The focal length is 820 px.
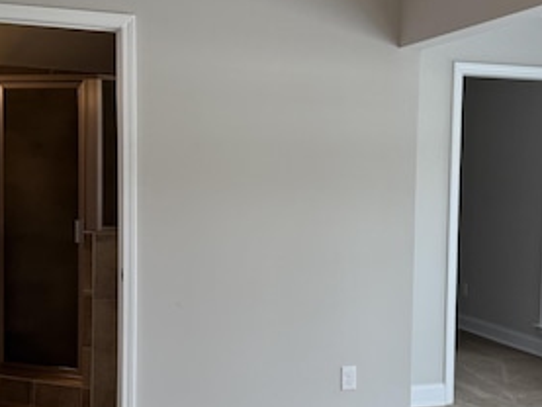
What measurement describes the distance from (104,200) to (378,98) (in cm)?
183

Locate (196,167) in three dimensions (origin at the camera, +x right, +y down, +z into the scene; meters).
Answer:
(-0.34, -0.16, 3.84)

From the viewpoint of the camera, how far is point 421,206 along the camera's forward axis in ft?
16.1

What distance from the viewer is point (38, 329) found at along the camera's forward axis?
16.8 feet

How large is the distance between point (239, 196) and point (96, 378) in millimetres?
1643

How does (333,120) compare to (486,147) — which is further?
(486,147)

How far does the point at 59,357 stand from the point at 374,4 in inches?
110

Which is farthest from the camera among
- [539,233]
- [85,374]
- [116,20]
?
[539,233]

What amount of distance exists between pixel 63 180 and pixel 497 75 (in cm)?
275

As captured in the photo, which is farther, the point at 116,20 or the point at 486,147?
the point at 486,147

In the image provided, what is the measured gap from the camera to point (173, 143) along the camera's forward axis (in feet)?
12.5

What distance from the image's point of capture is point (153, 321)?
150 inches

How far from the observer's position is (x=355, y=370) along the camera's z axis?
162 inches

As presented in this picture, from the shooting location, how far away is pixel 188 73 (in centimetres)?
382

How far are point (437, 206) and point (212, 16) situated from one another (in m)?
1.89

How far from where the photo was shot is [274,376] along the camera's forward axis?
399 centimetres

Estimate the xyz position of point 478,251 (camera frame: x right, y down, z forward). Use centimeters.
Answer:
(188, 43, 732)

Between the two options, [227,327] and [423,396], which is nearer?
[227,327]

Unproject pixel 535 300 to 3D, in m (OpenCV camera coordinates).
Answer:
(2.12, 0.78, 6.46)

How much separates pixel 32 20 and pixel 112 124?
144cm

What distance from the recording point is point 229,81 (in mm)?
3881

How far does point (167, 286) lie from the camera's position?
383 cm

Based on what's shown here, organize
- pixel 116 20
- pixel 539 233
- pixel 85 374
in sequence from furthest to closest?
pixel 539 233, pixel 85 374, pixel 116 20
